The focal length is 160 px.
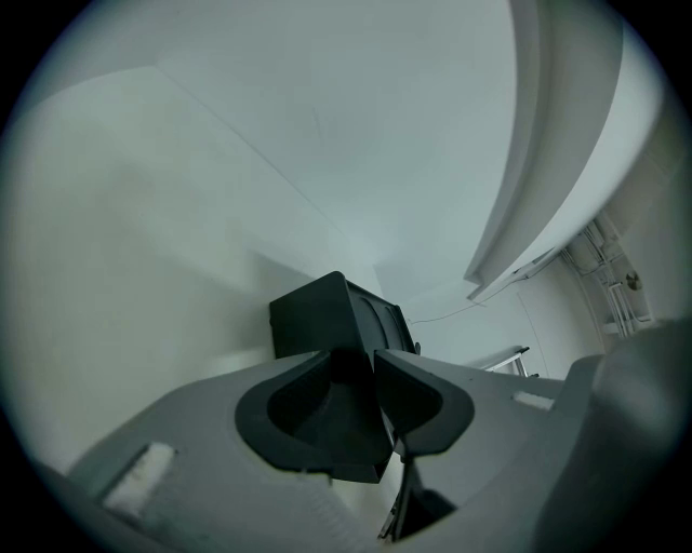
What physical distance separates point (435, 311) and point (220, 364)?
2.194 m

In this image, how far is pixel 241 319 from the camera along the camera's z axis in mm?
110

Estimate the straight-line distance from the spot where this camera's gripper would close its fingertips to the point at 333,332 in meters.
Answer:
0.022

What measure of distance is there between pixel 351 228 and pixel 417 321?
197.6 centimetres

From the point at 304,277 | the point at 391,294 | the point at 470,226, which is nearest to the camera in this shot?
the point at 304,277

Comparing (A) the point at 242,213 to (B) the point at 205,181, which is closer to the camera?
(B) the point at 205,181

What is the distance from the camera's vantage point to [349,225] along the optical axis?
0.426 metres

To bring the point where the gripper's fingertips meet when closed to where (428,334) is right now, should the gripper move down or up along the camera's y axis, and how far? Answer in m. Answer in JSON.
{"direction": "down", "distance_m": 0.730}

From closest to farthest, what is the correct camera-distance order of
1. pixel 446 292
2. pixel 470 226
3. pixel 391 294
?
pixel 470 226 < pixel 391 294 < pixel 446 292

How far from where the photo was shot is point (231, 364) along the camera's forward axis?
88mm

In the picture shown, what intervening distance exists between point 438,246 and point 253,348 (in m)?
0.744

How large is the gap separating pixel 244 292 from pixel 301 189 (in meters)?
0.252

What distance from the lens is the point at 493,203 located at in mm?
450

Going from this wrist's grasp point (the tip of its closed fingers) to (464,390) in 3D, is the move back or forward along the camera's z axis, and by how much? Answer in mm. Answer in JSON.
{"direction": "back", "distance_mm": 64}

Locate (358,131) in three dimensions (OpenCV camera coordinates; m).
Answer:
(0.018, -0.239, 0.219)

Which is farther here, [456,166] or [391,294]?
[391,294]

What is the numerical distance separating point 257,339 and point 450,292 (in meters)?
1.769

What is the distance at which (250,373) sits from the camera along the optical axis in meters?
0.064

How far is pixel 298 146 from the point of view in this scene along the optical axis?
221 millimetres

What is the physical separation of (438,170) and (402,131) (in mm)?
142

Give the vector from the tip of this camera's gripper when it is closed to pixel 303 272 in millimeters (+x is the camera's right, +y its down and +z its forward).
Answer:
(-67, -56, 104)

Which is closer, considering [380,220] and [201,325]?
[201,325]

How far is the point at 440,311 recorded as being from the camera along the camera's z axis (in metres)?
1.874

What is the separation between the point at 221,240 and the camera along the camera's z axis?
116 millimetres

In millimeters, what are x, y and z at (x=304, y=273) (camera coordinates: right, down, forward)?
(-58, -1, 214)

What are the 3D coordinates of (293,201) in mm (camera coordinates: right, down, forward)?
(-94, -128, 263)

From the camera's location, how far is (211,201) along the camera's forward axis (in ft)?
0.377
